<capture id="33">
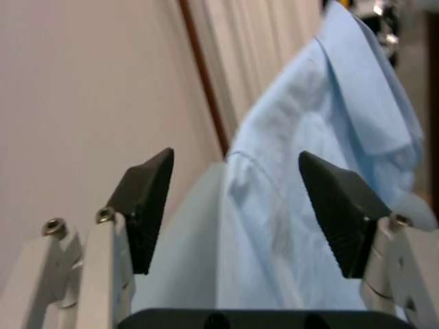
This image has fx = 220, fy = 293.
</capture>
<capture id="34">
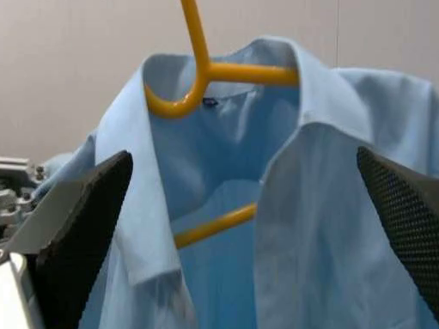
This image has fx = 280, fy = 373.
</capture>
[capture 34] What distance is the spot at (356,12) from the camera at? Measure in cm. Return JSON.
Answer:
{"estimate_cm": 52.8}
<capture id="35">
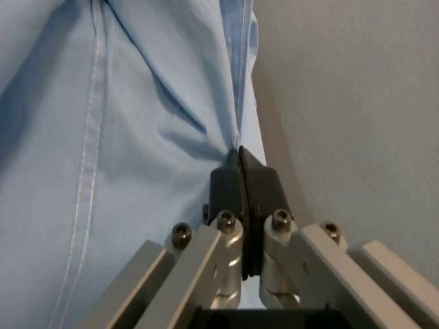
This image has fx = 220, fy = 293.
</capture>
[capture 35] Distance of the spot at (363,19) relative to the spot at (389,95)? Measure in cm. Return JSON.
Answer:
{"estimate_cm": 10.3}
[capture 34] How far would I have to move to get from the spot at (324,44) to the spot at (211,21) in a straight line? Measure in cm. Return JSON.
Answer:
{"estimate_cm": 24.1}
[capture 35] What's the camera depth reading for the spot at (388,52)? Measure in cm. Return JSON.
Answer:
{"estimate_cm": 33.4}
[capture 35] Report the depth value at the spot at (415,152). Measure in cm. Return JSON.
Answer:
{"estimate_cm": 31.6}
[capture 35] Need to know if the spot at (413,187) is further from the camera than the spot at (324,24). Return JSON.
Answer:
{"estimate": false}
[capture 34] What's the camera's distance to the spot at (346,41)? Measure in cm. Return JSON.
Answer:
{"estimate_cm": 54.9}
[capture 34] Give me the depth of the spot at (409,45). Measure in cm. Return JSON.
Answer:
{"estimate_cm": 48.8}
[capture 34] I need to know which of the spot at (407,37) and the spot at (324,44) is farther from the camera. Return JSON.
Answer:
{"estimate": "spot at (324,44)"}
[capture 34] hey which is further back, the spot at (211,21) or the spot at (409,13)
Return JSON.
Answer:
{"estimate": "spot at (211,21)"}
